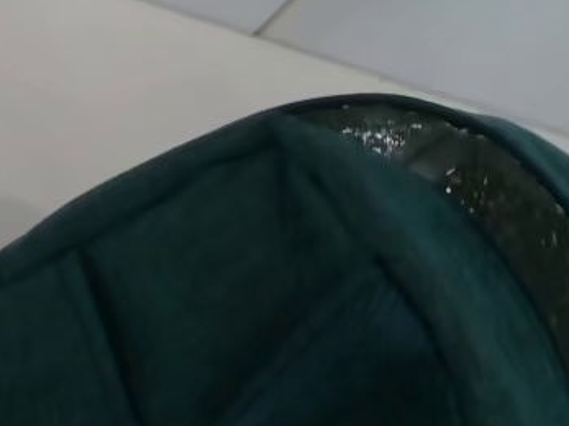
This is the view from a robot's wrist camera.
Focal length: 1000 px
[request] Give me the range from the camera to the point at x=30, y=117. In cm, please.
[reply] 39.5 centimeters
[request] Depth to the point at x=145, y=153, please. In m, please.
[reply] 0.430 meters
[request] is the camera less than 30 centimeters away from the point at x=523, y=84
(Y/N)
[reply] N
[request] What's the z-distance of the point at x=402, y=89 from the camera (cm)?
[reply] 58.7 centimeters
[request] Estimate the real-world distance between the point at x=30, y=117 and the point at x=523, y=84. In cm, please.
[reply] 33.5 centimeters
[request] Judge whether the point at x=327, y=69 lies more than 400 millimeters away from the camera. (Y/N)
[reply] Y
